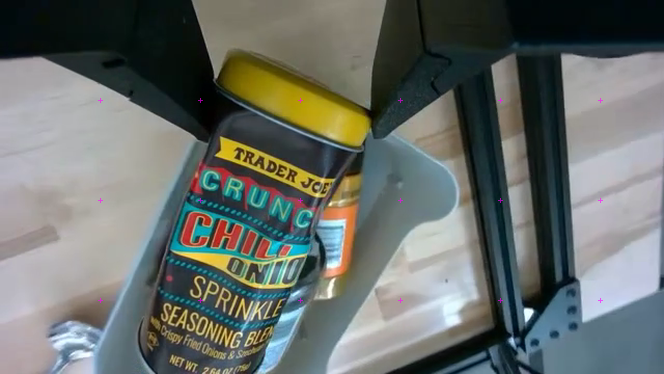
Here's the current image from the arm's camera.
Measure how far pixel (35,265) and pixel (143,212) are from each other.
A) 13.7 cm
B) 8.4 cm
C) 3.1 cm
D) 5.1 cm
B) 8.4 cm

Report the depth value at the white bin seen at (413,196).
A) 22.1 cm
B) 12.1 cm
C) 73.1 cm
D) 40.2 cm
A) 22.1 cm

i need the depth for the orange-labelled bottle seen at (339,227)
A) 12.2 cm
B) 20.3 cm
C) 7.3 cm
B) 20.3 cm

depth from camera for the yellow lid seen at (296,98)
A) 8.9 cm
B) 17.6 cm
A) 8.9 cm

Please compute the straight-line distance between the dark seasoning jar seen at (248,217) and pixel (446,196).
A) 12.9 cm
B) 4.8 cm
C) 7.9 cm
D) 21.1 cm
A) 12.9 cm

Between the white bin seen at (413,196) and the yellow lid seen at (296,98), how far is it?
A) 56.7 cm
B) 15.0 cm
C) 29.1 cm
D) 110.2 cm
B) 15.0 cm

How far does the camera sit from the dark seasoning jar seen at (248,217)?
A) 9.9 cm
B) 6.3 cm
A) 9.9 cm

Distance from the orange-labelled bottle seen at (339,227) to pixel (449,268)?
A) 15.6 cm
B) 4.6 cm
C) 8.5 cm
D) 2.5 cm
A) 15.6 cm

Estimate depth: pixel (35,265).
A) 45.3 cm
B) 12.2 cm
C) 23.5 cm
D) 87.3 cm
C) 23.5 cm

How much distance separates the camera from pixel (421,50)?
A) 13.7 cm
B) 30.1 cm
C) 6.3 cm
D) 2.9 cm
C) 6.3 cm

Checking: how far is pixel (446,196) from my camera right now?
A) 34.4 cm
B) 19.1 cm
B) 19.1 cm

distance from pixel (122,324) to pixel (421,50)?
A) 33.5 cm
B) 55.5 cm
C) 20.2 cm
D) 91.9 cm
C) 20.2 cm

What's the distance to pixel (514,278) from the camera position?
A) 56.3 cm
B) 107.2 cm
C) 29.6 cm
C) 29.6 cm

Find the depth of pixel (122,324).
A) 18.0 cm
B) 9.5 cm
A) 18.0 cm

